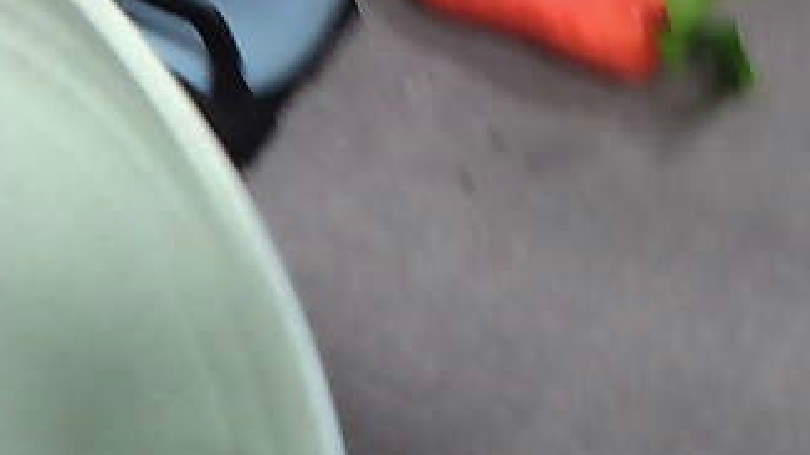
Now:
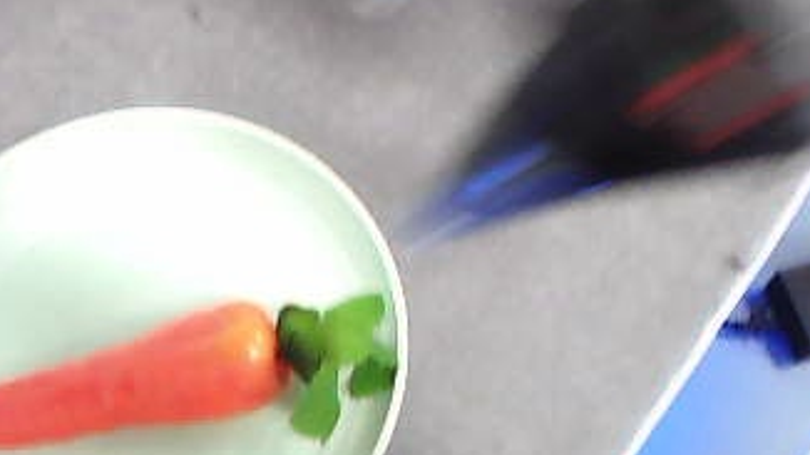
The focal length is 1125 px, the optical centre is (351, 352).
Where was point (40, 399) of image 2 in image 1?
out of view
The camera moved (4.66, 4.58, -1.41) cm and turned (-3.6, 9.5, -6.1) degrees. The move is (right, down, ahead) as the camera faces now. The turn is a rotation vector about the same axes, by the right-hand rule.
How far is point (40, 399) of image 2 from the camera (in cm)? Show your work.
Match in image 1: out of view, so can't triangulate
Depth by eye ≈ 40.3 cm
